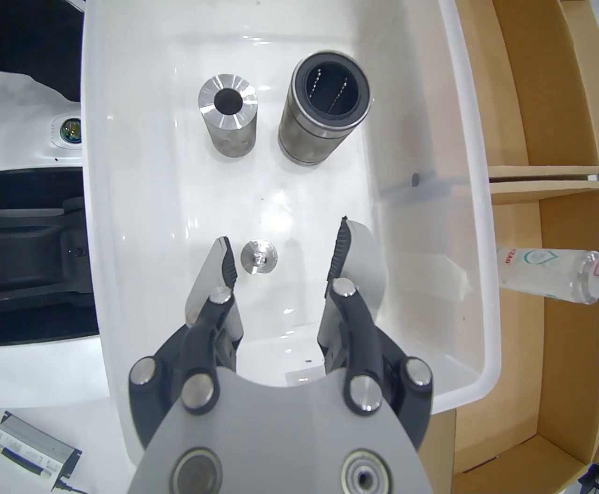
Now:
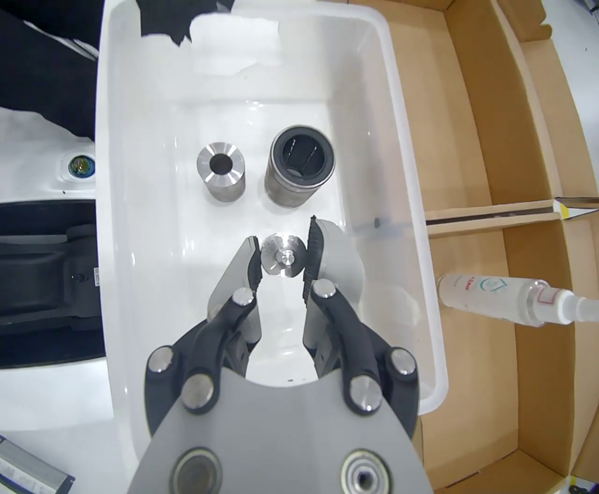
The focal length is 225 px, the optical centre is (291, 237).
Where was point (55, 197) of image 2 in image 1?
[47, 164]
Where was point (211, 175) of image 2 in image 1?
[216, 114]
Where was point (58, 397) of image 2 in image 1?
[59, 374]
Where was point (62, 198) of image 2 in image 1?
[54, 165]
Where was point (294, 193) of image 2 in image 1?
[319, 140]
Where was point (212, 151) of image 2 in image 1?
[218, 85]
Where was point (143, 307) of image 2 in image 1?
[135, 273]
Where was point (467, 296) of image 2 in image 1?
[507, 270]
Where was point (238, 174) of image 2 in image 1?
[249, 115]
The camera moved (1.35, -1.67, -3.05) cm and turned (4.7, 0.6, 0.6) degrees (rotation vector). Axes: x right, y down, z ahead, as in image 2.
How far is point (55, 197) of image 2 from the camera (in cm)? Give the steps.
Same point in image 1: (47, 164)
Lens distortion: too large to triangulate
Estimated depth: about 39.6 cm
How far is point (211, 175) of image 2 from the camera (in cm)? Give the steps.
Same point in image 1: (216, 114)
Lens distortion: small
Without the rotation = (216, 114) rotated by (-4.7, -0.6, -0.6) degrees = (215, 137)
Shift in y = 137 - 175 = -38 px
Pixels from centre = 137 - 237 = -100 px
Depth = (focal length * move down - pixels from centre * move ahead) / shift = (225 * (-1.67) - (-100) * (-3.05)) / (-38) = (-375.75 - 305) / (-38) = -680.75 / (-38) = 17.9 cm
